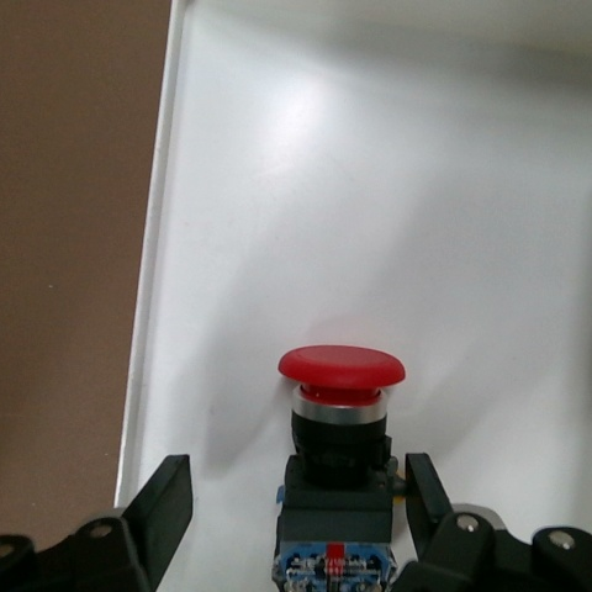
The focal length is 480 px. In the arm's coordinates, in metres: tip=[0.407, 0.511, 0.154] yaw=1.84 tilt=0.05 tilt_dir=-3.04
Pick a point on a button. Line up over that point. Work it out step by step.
Button: pixel (339, 468)
Spot straight below the gripper: (296, 471)
Gap right in the picture ≈ 0.014 m
Gap up in the picture ≈ 0.012 m
Picture right, in the arm's axes = (cos(yaw), sin(yaw)) = (cos(1.84), sin(1.84)) = (-0.266, 0.964)
Picture up, in the arm's axes = (-sin(yaw), cos(yaw)) = (-0.964, -0.266)
Move = gap right × picture right + gap up × picture up = 0.014 × (-0.266, 0.964) + 0.012 × (-0.964, -0.266) = (-0.015, 0.010) m
New position = tip + move = (0.407, 0.511) + (-0.015, 0.010) = (0.392, 0.521) m
Length of the move = √((-0.015)² + 0.010²) = 0.018 m
Lined up before moving (within 0.02 m)? 0.018 < 0.02, so yes
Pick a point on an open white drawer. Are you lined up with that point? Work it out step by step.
Open white drawer: pixel (449, 223)
Spot straight below the gripper: (296, 471)
Gap right in the picture ≈ 0.053 m
Gap up in the picture ≈ 0.085 m
Picture right, in the arm's axes = (cos(yaw), sin(yaw)) = (cos(1.84), sin(1.84)) = (-0.266, 0.964)
Picture up, in the arm's axes = (-sin(yaw), cos(yaw)) = (-0.964, -0.266)
Move = gap right × picture right + gap up × picture up = 0.053 × (-0.266, 0.964) + 0.085 × (-0.964, -0.266) = (-0.096, 0.028) m
New position = tip + move = (0.407, 0.511) + (-0.096, 0.028) = (0.311, 0.539) m
Length of the move = √((-0.096)² + 0.028²) = 0.100 m
Lined up (within 0.02 m)? 0.100 ≥ 0.02, so no
